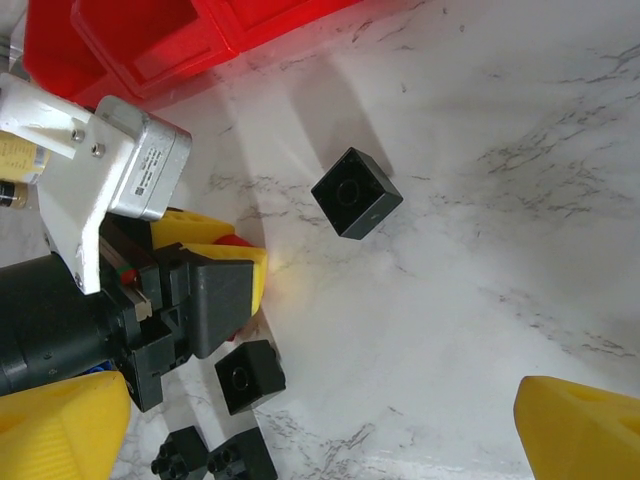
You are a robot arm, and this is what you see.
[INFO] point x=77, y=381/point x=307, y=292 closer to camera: point x=77, y=381
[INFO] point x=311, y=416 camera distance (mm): 219
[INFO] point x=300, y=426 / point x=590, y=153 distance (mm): 194
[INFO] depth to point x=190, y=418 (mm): 285
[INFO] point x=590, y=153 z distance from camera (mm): 149
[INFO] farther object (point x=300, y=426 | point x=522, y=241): point x=300, y=426
